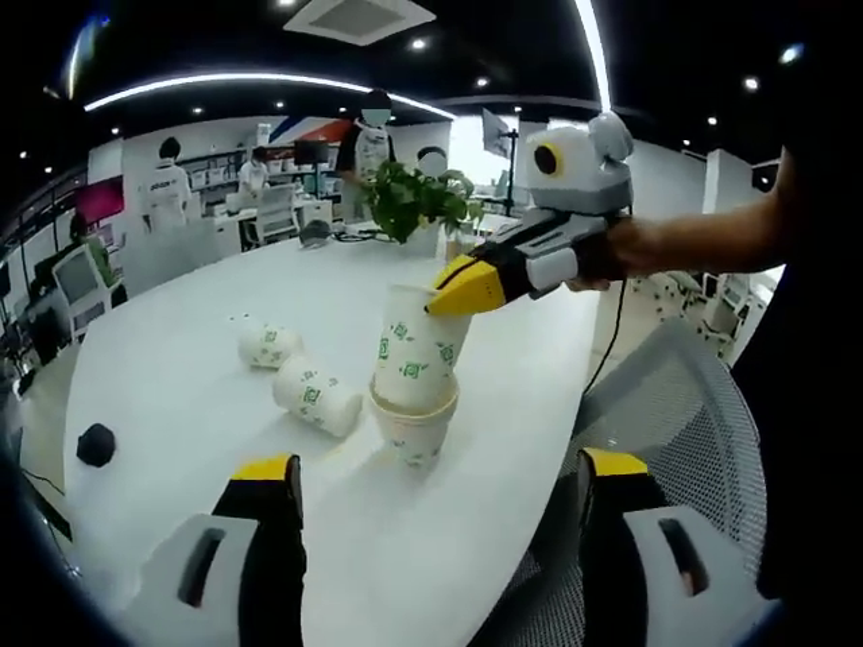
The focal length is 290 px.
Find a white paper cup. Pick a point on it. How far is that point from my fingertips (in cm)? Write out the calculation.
Where the fingertips would meet: at (432, 431), depth ≈ 12.4 cm
White paper cup: at (418, 437), depth ≈ 21.1 cm
Forward = object depth − fingertip depth = 21.1 − 12.4 = 8.7 cm
Right of the fingertips ≈ -1.3 cm
Down from the fingertips ≈ 4.0 cm
Total distance = √(forward² + right² + down²) = √(8.7² + (-1.3)² + 4.0²) = 9.7 cm
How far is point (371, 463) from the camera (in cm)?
25.7
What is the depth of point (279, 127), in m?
3.934
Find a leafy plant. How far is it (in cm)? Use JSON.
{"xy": [406, 198], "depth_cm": 72.8}
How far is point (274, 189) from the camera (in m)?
2.335
